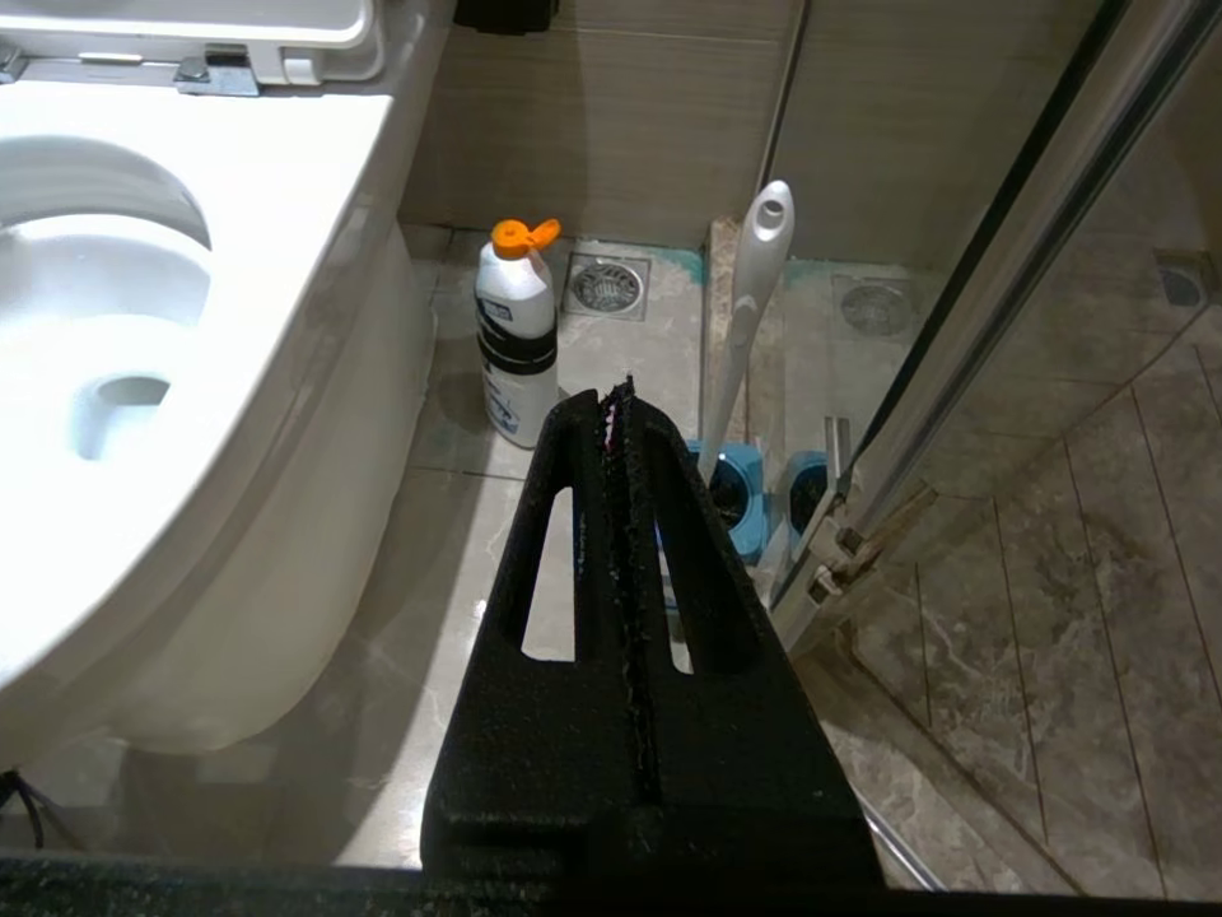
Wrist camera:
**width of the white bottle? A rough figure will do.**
7 cm

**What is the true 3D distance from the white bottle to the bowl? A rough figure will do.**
Estimated: 38 cm.

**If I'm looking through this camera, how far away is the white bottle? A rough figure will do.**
I'd say 70 cm.

